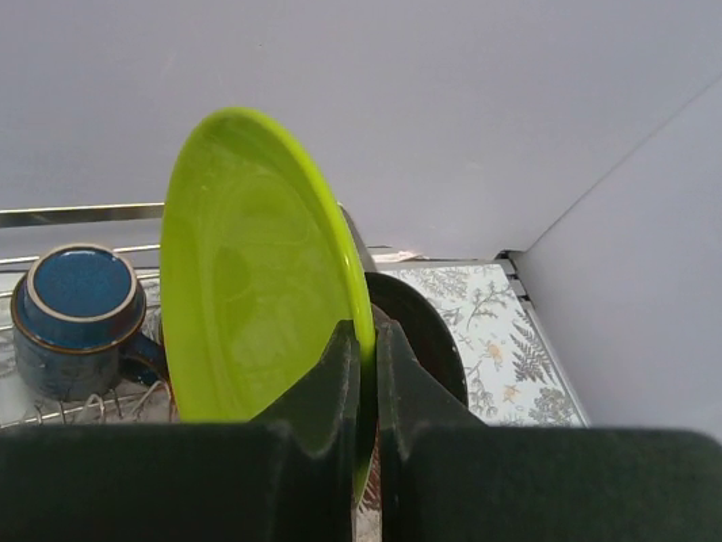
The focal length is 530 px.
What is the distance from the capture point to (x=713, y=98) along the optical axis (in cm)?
46.4

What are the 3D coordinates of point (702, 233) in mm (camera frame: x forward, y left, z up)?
(474, -312, 34)

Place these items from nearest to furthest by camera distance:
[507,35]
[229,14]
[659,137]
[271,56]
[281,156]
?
[281,156] → [229,14] → [271,56] → [507,35] → [659,137]

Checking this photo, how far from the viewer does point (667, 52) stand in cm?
40.8

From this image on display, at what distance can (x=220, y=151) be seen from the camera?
187 mm

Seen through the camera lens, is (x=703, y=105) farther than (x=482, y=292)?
No

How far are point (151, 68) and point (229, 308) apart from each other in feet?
0.499

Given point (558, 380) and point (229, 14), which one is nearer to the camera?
point (229, 14)

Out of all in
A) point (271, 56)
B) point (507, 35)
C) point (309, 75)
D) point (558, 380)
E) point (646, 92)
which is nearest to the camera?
point (271, 56)

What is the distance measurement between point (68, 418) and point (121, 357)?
7.0 centimetres

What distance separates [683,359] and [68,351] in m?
0.502

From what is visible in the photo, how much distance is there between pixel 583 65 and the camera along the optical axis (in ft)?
1.292

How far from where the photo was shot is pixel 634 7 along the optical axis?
0.356m

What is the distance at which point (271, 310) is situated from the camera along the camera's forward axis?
0.626ft

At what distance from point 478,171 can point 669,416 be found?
298mm

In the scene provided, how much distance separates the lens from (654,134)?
509mm

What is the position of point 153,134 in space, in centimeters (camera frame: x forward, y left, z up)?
(32.3, 12.5, 8.2)

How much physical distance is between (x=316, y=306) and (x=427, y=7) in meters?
0.218

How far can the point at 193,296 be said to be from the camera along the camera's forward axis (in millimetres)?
232

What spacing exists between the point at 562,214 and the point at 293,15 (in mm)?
422

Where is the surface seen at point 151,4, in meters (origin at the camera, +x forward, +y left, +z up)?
(0.252, 0.100, 0.127)

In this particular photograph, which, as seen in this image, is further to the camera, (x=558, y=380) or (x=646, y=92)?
(x=558, y=380)

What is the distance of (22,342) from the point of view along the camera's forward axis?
0.905ft
